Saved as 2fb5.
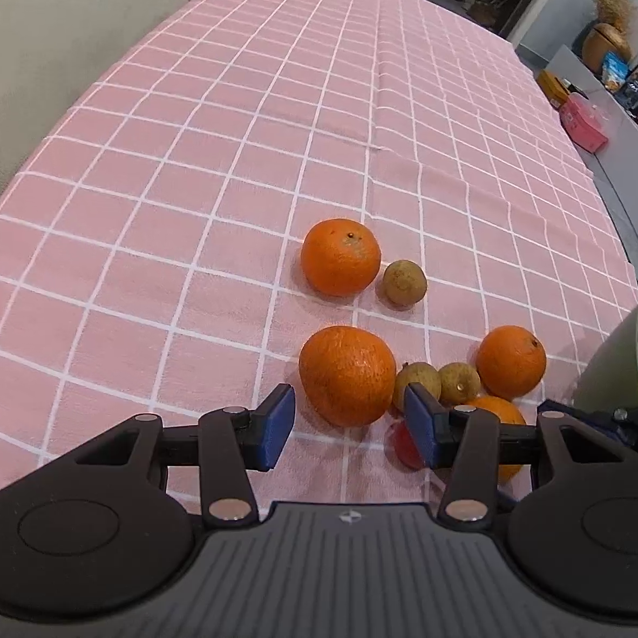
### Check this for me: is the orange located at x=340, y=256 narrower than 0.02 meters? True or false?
False.

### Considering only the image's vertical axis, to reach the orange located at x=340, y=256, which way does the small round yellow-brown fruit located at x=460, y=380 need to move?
Up.

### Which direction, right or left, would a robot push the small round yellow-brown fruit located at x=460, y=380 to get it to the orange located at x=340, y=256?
Left.

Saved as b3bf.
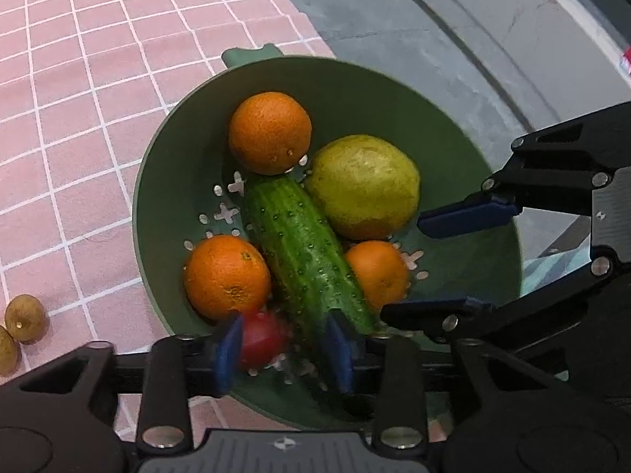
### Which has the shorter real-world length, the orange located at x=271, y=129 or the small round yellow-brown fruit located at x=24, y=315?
The small round yellow-brown fruit.

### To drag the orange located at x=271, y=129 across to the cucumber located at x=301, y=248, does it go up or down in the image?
Down.

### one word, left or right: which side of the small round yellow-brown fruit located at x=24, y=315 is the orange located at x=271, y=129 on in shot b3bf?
Right.

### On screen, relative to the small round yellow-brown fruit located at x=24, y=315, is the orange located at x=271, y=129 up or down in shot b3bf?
Up.

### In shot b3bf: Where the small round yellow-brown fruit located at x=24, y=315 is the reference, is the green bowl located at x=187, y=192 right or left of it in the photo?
Right.

